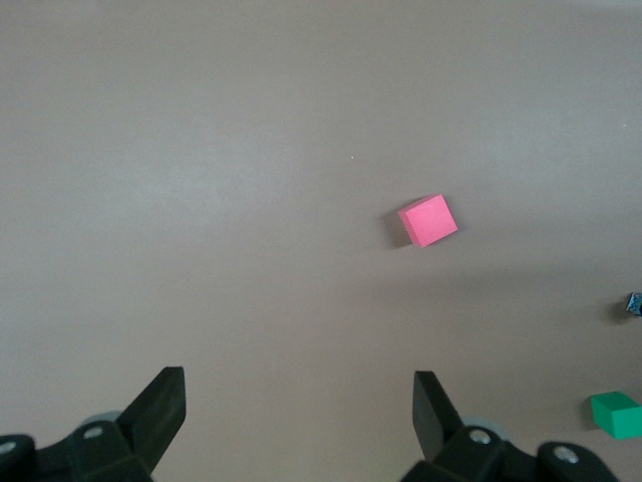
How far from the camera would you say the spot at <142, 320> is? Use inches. 25.9 in.
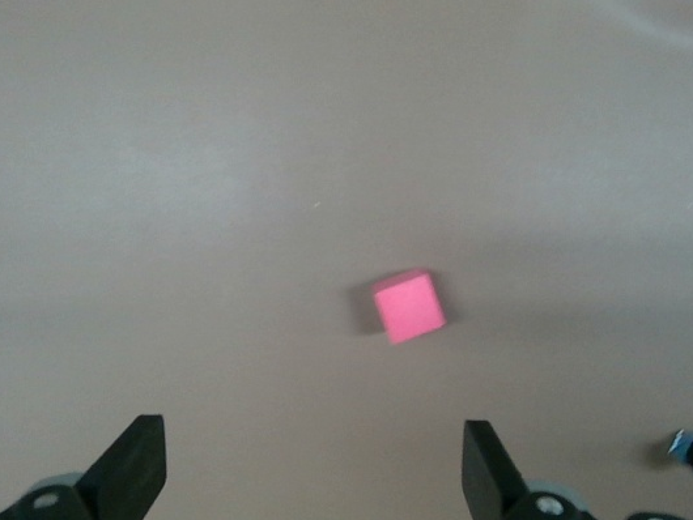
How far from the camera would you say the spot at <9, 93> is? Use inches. 22.8 in.
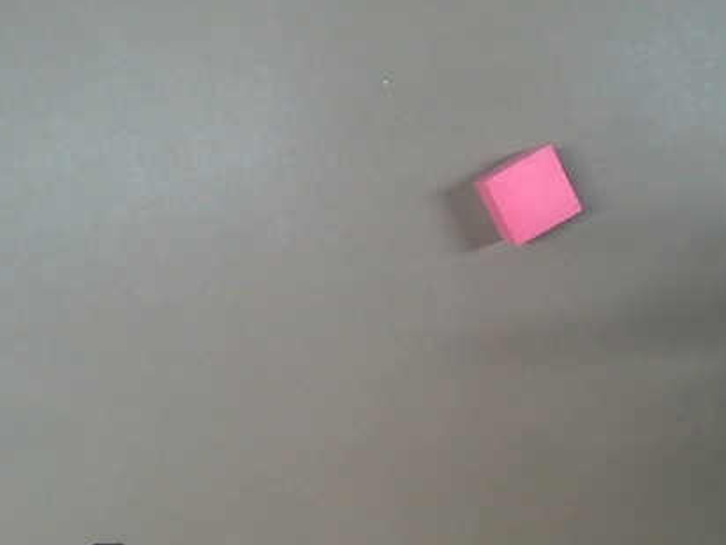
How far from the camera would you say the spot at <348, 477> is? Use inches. 25.5 in.
